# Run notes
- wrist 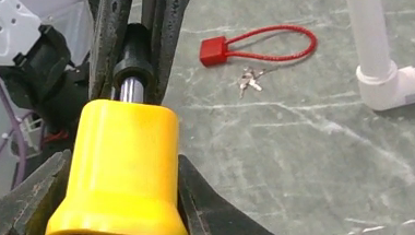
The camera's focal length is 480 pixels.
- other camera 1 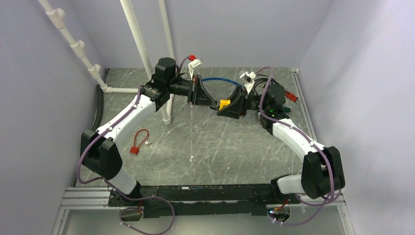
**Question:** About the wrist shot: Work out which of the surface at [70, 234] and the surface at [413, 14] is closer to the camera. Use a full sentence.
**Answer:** Of the surface at [70, 234] and the surface at [413, 14], the camera is closer to the surface at [70, 234].

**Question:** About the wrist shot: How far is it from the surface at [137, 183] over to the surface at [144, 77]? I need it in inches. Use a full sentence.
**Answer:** As the crow flies, the surface at [137, 183] to the surface at [144, 77] is 1.4 in.

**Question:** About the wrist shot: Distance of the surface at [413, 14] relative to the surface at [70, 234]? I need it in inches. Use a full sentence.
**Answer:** The vector from the surface at [70, 234] to the surface at [413, 14] has a length of 21.1 in.

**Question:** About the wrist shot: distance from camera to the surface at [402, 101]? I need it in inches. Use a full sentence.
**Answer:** The surface at [402, 101] lies at roughly 18.2 in from the camera.

